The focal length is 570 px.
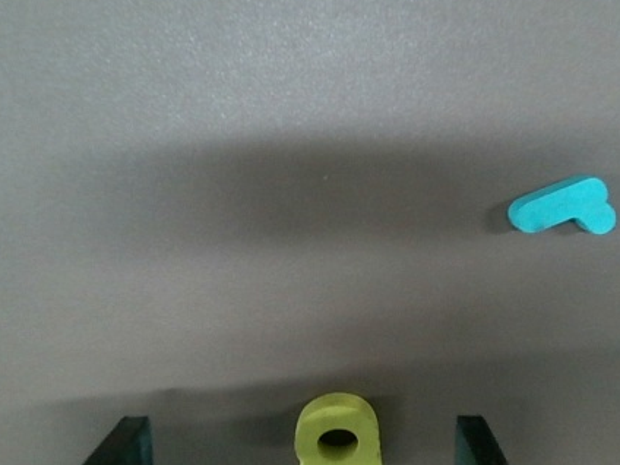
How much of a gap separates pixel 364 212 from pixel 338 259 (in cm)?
1.5

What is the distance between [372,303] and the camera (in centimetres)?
16.2

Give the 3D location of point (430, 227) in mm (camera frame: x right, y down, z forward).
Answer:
(34, -1, 157)

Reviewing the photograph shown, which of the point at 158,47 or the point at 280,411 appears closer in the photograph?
the point at 158,47

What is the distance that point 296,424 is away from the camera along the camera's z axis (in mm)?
170

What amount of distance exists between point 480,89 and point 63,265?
12.5 centimetres

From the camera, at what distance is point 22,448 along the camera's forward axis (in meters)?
0.175

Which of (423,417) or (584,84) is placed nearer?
(584,84)

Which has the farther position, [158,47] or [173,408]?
[173,408]

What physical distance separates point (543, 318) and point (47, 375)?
14.5 cm

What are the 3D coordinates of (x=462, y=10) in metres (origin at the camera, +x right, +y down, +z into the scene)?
(0.040, -0.058, 0.145)

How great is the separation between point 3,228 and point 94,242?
25 millimetres

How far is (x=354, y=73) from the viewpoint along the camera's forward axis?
0.149 m

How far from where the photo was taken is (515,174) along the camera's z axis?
6.03 inches

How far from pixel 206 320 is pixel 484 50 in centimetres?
10.7

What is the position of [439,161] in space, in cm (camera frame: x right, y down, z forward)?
(3.5, -1.9, 15.3)

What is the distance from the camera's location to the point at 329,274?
16.1 cm

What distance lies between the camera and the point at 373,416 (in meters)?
0.165

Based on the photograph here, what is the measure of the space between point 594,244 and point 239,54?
11.1cm

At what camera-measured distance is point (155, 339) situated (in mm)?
166

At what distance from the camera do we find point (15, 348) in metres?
0.168
